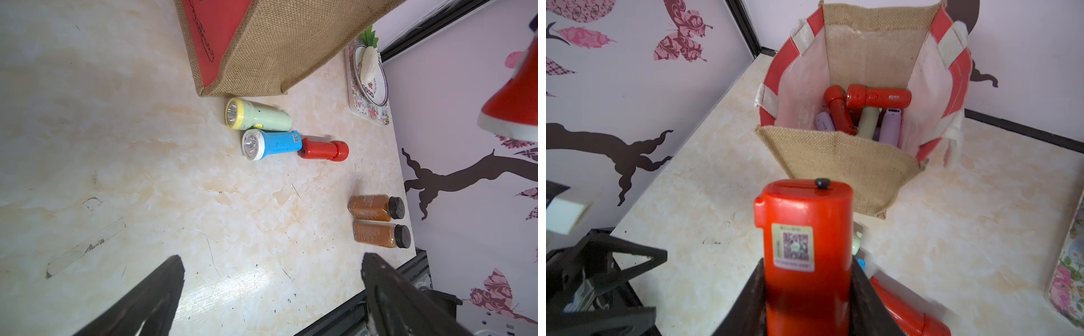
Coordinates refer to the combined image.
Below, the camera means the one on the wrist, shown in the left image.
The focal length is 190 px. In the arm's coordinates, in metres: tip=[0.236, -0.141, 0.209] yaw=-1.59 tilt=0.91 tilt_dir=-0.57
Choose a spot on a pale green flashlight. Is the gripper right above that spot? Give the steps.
Pale green flashlight: pixel (258, 114)
Spot straight below the gripper: (188, 235)
Gap right in the image ≈ 0.080 m
Gap up in the image ≈ 0.175 m
Image right, in the arm's axes = (cos(yaw), sin(yaw)) = (cos(-1.59), sin(-1.59)) = (-0.019, -1.000)
Image up, in the arm's axes = (-sin(yaw), cos(yaw)) = (1.000, -0.019)
Move = gap right · image right + gap up · image up = 0.080 · (-0.019, -1.000) + 0.175 · (1.000, -0.019) = (0.173, -0.083) m
New position = tip + move = (0.236, -0.141) + (0.173, -0.083) = (0.409, -0.224) m
Length of the move = √(0.173² + (-0.083)²) = 0.192 m
Lined up (within 0.02 m)? 0.192 ≥ 0.02, so no
